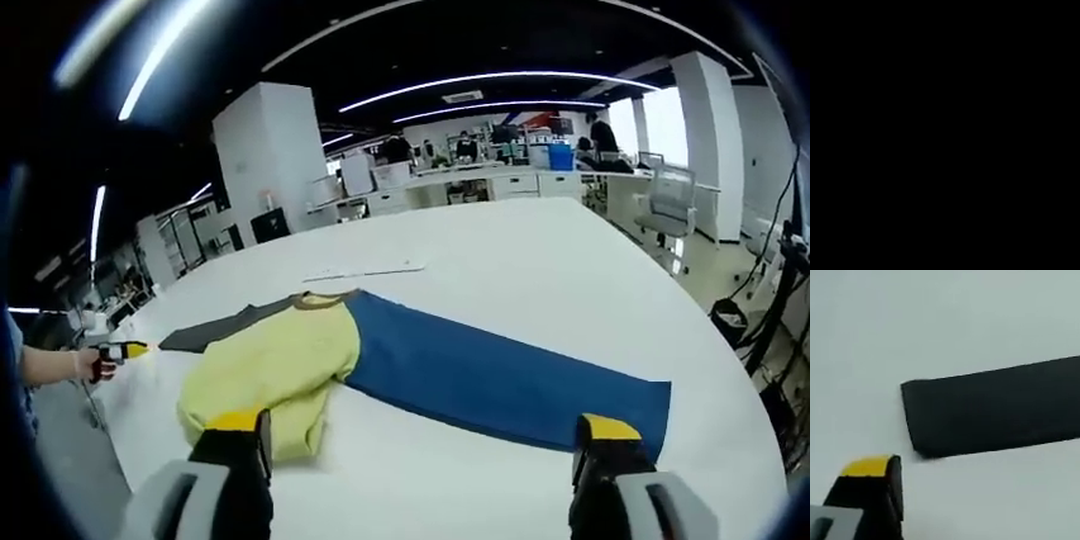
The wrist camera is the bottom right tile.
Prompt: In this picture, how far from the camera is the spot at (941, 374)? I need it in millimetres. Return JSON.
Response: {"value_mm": 253}

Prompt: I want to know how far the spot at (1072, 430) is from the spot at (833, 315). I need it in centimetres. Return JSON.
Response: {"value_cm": 40.5}

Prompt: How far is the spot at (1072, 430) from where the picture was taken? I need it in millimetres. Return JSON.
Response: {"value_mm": 181}

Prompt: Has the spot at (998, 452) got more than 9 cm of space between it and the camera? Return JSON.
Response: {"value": true}

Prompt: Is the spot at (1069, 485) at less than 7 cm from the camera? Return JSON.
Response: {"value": false}

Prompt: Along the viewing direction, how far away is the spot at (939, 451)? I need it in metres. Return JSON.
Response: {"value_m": 0.183}

